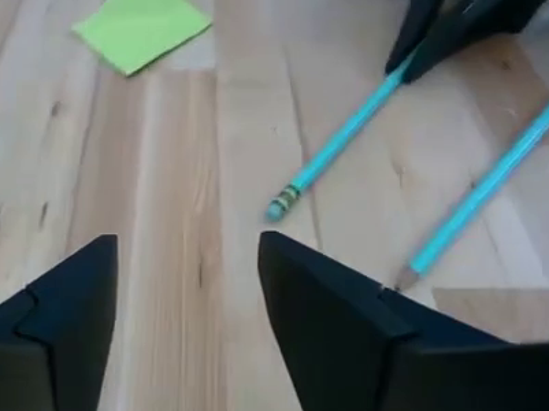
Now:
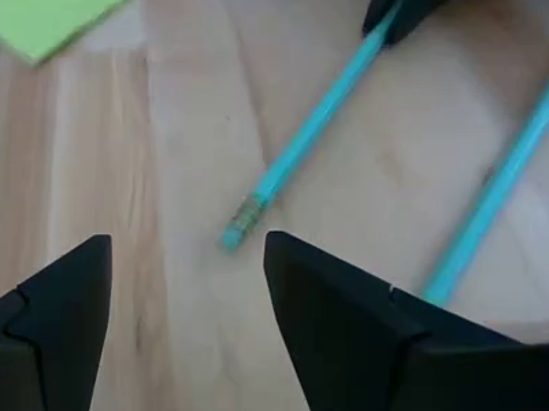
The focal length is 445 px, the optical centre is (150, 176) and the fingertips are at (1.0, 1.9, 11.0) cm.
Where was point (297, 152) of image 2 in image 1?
[326, 156]
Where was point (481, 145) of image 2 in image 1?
[473, 160]
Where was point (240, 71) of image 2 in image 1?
[289, 94]
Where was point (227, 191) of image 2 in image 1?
[273, 180]
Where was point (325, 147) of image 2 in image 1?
[349, 154]
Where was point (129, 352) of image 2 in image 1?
[193, 286]
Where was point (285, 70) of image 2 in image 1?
[323, 95]
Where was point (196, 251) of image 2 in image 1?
[247, 219]
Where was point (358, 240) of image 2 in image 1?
[366, 221]
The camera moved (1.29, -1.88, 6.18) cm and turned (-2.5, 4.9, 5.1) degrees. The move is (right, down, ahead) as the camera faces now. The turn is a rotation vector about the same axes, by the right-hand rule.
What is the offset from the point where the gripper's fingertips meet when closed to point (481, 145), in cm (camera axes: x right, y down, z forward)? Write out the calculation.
In image 1: (473, 160)
Lens distortion: small
With the camera's turn undone = (473, 160) rotated by (2.5, -4.9, -5.1) degrees = (416, 116)
Parallax in x = 416 - 481 = -65 px
Pixels from centre = 416 - 150 = 266 px
Depth = (focal length · move right - pixels from centre · move ahead) / parallax = (445 · 1.29 - 266 · 6.18) / (-65) = (574.05 - 1643.88) / (-65) = -1069.83 / (-65) = 16.5 cm
Right of the camera = (x - centre x) · depth / focal length = (481 - 150) · 16.5 / 445 = 12.3 cm
Down from the camera = (y - centre y) · depth / focal length = (145 - 176) · 16.5 / 445 = -1.1 cm
From the fingertips = (right, down, depth) - fingertips = (12.3, -1.1, 16.5) - (1.0, 1.9, 11.0) = (11.3, -3.0, 5.5) cm
Between the fingers? no
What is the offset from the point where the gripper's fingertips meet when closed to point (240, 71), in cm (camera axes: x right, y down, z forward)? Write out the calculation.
In image 1: (289, 94)
Lens distortion: small
With the camera's turn undone = (289, 94) rotated by (2.5, -4.9, -5.1) degrees = (241, 66)
Parallax in y = 66 - 71 = -5 px, too small to triangulate
Depth ≈ 20.4 cm
Right of the camera = (x - centre x) · depth / focal length = (240 - 150) · 20.4 / 445 = 4.1 cm
Down from the camera = (y - centre y) · depth / focal length = (71 - 176) · 20.4 / 445 = -4.8 cm
From the fingertips = (right, down, depth) - fingertips = (4.1, -4.8, 20.4) - (1.0, 1.9, 11.0) = (3.1, -6.7, 9.4) cm
Between the fingers? no
